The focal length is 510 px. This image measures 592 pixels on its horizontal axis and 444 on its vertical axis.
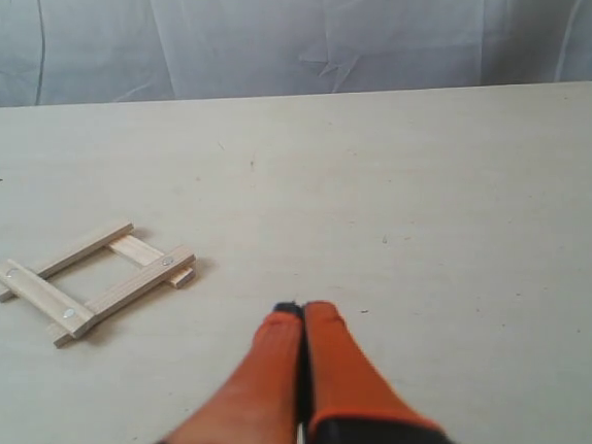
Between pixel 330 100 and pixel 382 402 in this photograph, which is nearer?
pixel 382 402

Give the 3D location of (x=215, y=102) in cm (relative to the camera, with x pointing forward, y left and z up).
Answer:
(66.8, 10.7, 15.8)

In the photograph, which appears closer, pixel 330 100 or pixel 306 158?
pixel 306 158

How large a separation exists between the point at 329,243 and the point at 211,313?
112 millimetres

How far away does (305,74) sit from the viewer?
74.7 cm

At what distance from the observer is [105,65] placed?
2.527ft

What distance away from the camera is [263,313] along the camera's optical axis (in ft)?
1.182

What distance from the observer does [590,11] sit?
0.667m

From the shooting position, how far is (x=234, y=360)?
33.1cm

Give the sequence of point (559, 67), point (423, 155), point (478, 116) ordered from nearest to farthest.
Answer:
point (423, 155), point (478, 116), point (559, 67)

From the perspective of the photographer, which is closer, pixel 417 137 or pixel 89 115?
pixel 417 137

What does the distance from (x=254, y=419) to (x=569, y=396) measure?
0.928 ft

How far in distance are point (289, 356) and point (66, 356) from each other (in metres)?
0.301

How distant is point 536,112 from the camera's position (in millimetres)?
577

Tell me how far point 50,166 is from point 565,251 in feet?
1.667

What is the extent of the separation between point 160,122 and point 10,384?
14.80 inches

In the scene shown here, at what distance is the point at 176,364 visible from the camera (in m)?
0.332

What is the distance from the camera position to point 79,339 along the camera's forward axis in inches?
14.00

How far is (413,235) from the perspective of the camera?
0.416 meters

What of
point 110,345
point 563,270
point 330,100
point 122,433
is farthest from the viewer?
point 330,100

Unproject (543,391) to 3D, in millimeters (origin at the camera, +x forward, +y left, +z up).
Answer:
(296, -142, -98)

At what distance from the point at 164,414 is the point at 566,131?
48.0 cm

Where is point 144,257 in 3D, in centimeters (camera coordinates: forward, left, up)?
(40.7, 11.9, -2.8)
